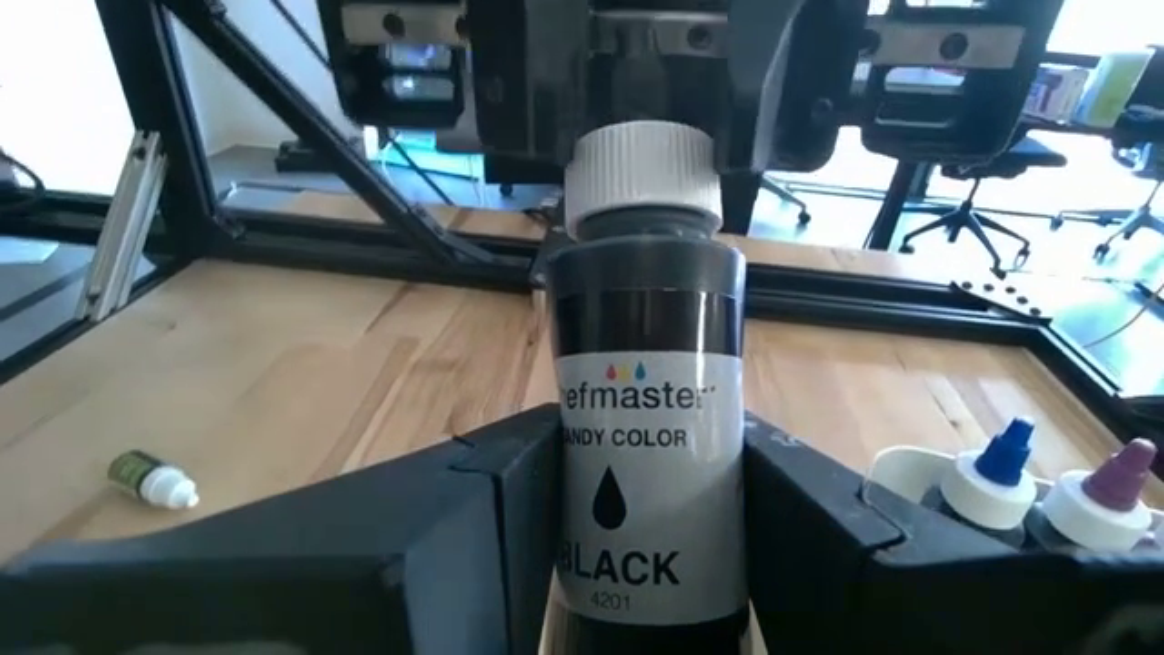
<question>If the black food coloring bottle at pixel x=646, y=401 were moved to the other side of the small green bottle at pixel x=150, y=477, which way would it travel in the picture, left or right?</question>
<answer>Left.</answer>
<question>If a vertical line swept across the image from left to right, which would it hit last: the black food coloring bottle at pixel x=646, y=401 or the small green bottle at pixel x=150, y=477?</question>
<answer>The black food coloring bottle.</answer>
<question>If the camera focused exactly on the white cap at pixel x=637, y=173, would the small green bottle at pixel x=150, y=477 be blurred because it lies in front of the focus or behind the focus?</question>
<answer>Behind the focus.</answer>
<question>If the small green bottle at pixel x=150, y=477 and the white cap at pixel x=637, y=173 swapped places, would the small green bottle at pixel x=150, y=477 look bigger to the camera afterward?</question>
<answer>Yes.</answer>
